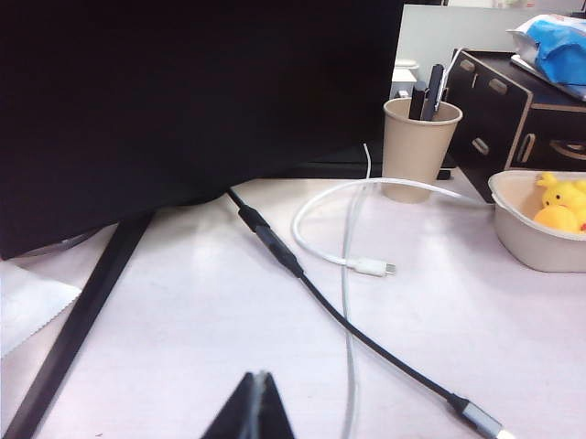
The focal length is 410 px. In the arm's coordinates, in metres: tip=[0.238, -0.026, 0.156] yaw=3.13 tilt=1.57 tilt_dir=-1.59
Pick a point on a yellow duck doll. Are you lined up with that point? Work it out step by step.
Yellow duck doll: at (562, 212)
Where the gripper would land if it went straight down: below the picture
Error right in the picture ≈ 0.228 m
Error up in the picture ≈ 0.244 m
Picture right, in the arm's axes = (cos(yaw), sin(yaw)) = (cos(3.13), sin(3.13)) = (-1.000, 0.012)
Picture up, in the arm's axes = (-sin(yaw), cos(yaw)) = (-0.012, -1.000)
Move = error right × picture right + error up × picture up = 0.228 × (-1.000, 0.012) + 0.244 × (-0.012, -1.000) = (-0.231, -0.241) m
Target = tip + move = (0.238, -0.026) + (-0.231, -0.241) = (0.007, -0.267) m
Length of the move = √((-0.231)² + (-0.241)²) = 0.334 m
Lined up (within 0.02 m)? 0.334 ≥ 0.02, so no
